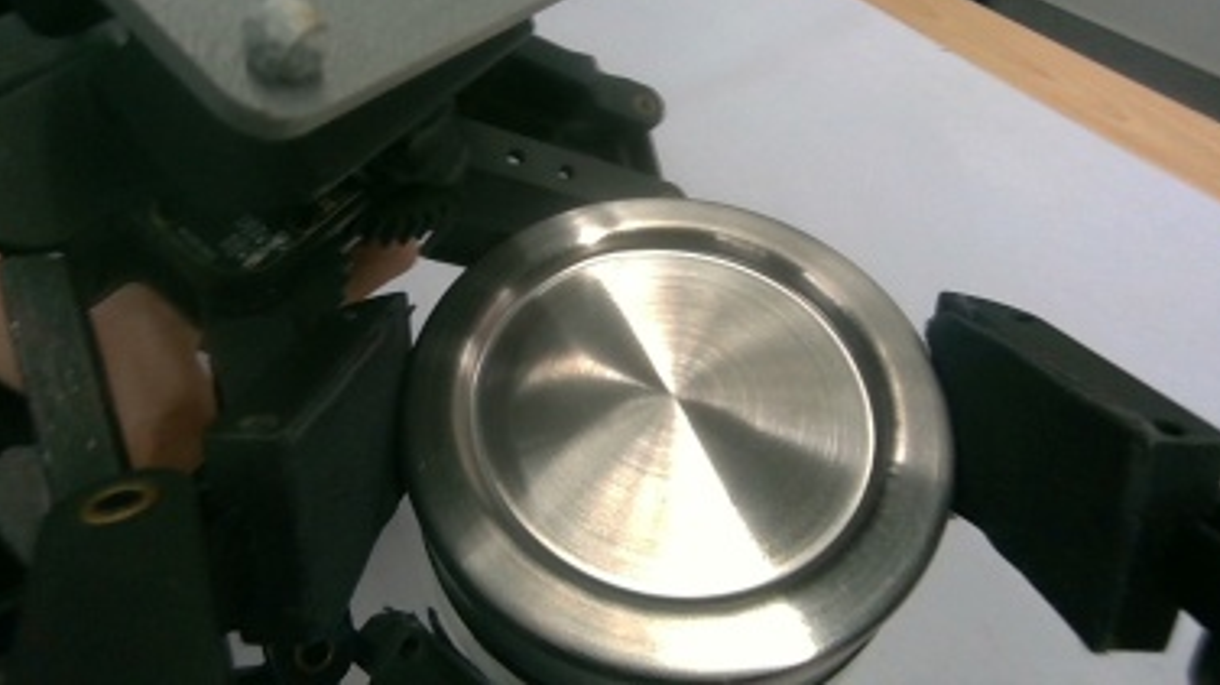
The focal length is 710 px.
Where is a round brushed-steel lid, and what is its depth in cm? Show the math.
Position in the image: (679, 436)
Edges: (407, 441), (949, 441)
Size in pixels = 949 - 407 = 542 px
Real size ~ 6.3 cm
Depth = focal length * real size / size in pixels = 710 * 6.3 / 542 = 8.3 cm
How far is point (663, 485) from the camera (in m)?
0.078
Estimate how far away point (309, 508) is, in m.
0.064
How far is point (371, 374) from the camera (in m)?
0.078
